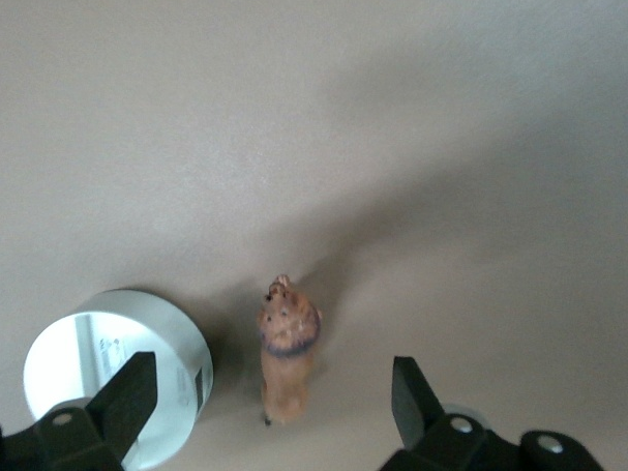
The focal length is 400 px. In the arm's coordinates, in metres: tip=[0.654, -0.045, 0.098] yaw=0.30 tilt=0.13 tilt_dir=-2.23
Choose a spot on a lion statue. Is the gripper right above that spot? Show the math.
Lion statue: pixel (288, 351)
Where the gripper would land: (286, 342)
Error right in the image ≈ 0.001 m
Error up in the image ≈ -0.007 m
Image right, in the arm's axes = (cos(yaw), sin(yaw)) = (cos(0.30), sin(0.30)) = (0.955, 0.296)
Image up, in the arm's axes = (-sin(yaw), cos(yaw)) = (-0.296, 0.955)
Move = error right * image right + error up * image up = 0.001 * (0.955, 0.296) + (-0.007) * (-0.296, 0.955) = (0.003, -0.006) m
Target = tip + move = (0.654, -0.045) + (0.003, -0.006) = (0.657, -0.051) m
Length of the move = sqrt(0.003^2 + (-0.006)^2) = 0.007 m
Lined up (within 0.02 m)? 0.007 < 0.02, so yes
